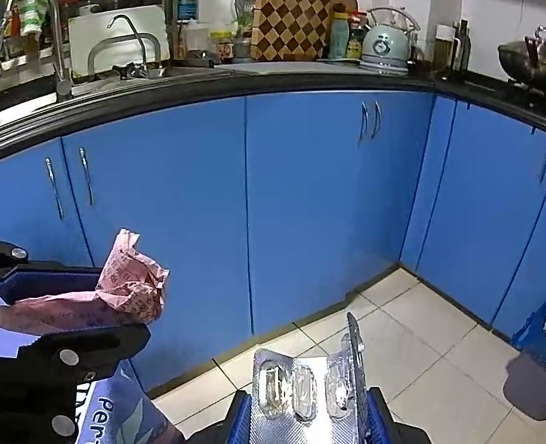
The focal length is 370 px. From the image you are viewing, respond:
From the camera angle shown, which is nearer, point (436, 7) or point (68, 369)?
point (68, 369)

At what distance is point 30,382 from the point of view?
3.13 inches

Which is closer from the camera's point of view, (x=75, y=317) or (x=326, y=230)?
(x=75, y=317)

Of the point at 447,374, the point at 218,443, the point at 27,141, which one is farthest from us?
the point at 447,374

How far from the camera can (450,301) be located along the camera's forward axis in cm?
127.5

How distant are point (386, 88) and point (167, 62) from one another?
0.642 meters

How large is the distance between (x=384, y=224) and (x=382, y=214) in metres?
0.053

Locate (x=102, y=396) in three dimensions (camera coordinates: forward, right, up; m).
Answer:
(0.277, -0.158, -0.147)

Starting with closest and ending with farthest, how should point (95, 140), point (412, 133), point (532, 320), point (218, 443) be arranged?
1. point (218, 443)
2. point (95, 140)
3. point (532, 320)
4. point (412, 133)

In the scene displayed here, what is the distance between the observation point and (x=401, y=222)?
4.274ft

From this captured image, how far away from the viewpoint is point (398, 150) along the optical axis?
1.093m

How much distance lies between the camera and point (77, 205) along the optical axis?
60.4 centimetres

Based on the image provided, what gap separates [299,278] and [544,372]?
770 mm

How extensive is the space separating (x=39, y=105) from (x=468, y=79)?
1.642 m

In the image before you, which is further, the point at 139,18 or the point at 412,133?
the point at 412,133

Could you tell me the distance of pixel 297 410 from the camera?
0.112m

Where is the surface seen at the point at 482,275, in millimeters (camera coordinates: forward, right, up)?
(1106, 718, -155)

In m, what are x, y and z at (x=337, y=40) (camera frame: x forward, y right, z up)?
(1.352, 0.237, 0.752)

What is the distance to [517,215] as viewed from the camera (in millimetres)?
949

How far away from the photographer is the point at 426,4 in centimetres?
124.3

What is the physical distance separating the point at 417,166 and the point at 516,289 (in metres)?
0.538

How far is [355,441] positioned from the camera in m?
0.101

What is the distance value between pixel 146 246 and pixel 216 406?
0.481 metres
